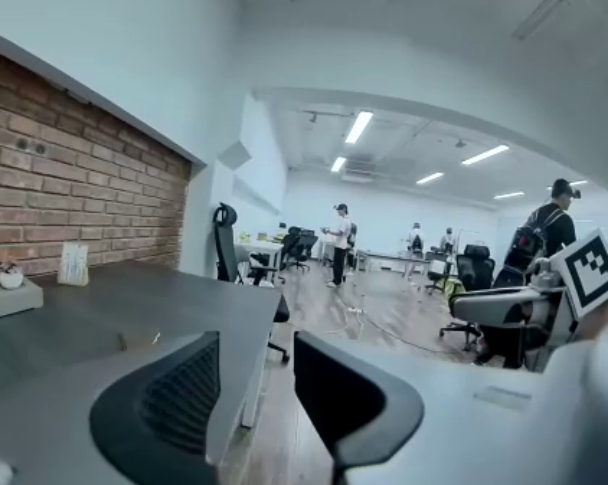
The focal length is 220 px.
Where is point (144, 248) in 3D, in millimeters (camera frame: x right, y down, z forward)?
(-876, 41, 1007)

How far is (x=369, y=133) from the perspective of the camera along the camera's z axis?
147.75 inches

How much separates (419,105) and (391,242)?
12.431ft

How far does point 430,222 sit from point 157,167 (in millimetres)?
5488

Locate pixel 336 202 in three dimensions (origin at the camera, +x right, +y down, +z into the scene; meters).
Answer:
(0.727, -0.884, 4.837)

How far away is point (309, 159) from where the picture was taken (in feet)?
15.61

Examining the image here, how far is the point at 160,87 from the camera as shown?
28.59 inches

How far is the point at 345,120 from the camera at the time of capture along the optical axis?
3317 millimetres

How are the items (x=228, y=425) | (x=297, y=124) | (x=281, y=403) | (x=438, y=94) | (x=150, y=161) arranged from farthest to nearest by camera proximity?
(x=297, y=124)
(x=438, y=94)
(x=281, y=403)
(x=150, y=161)
(x=228, y=425)

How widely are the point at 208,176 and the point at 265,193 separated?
215.5cm

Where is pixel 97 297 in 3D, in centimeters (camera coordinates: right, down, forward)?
(-59.2, 17.3, 45.3)

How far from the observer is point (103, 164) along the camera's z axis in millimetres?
632

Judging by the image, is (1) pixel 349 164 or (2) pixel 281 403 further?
(1) pixel 349 164

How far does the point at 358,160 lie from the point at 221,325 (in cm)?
489.0

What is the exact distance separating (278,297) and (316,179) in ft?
13.96

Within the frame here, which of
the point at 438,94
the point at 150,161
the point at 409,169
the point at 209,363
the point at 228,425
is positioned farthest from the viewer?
the point at 409,169

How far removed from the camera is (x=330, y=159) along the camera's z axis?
15.598ft

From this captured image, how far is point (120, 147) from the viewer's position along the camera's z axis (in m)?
0.70

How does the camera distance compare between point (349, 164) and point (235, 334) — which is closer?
point (235, 334)

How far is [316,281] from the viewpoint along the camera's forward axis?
423.1 cm

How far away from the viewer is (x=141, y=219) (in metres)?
0.95

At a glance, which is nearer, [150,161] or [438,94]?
[150,161]

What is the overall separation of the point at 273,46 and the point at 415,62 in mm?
1163
